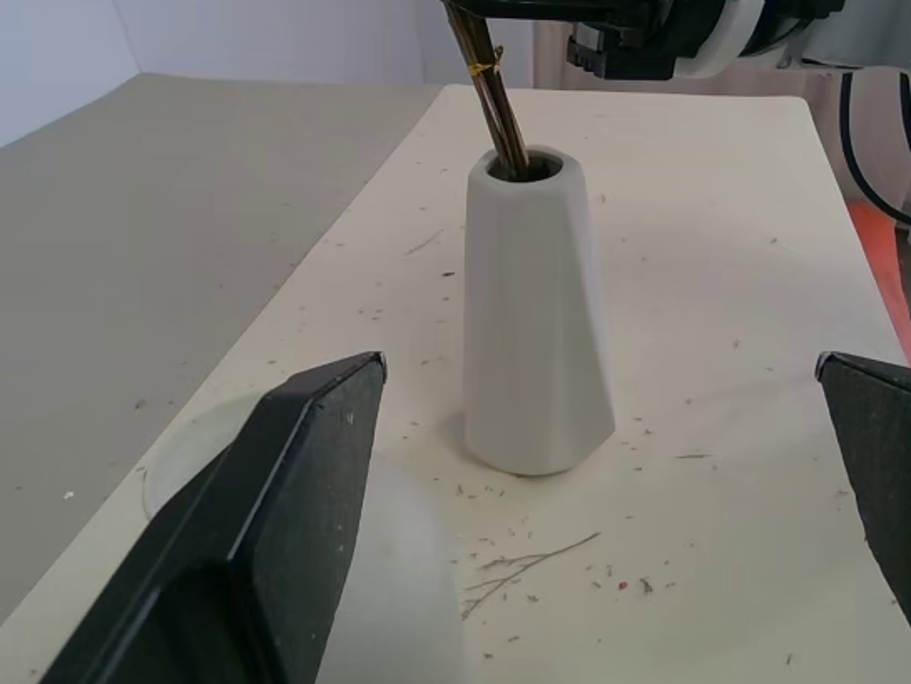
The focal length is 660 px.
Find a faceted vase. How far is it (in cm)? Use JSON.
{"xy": [537, 326], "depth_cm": 26.3}
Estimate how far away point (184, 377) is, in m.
0.377
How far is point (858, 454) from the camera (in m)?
0.093
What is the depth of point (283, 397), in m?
0.077
